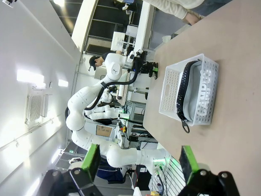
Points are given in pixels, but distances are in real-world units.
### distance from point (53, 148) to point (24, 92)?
2.49 meters.

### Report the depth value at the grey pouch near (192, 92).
0.44 meters.

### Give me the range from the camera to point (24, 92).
2.10 meters.

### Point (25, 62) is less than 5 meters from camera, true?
Yes.

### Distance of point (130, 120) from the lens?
2.48 meters.

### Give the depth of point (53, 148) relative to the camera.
3.94 meters.

